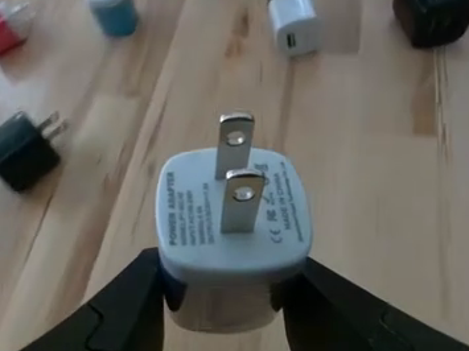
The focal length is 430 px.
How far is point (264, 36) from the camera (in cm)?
30.8
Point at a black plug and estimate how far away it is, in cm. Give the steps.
Location: (16, 151)
Edges: (8, 120), (50, 169)
Size in the image = sqrt((50 - 8)**2 + (169 - 120)**2) = 65 px
Actual size ~ 4.0 cm
Depth = focal length * actual size / size in the image = 430 * 4.0 / 65 = 26.5 cm
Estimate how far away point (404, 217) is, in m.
0.220
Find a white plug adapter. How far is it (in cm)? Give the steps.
Location: (234, 247)
Edges: (157, 235), (308, 211)
Size in the image = sqrt((308 - 157)**2 + (235 - 211)**2) = 153 px
Actual size ~ 2.8 cm
Depth = focal length * actual size / size in the image = 430 * 2.8 / 153 = 7.9 cm
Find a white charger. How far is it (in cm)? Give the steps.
Location: (295, 23)
Edges: (271, 24), (316, 14)
Size in the image = sqrt((316 - 271)**2 + (24 - 14)**2) = 46 px
Actual size ~ 2.8 cm
Depth = focal length * actual size / size in the image = 430 * 2.8 / 46 = 26.2 cm
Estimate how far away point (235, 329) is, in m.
0.100
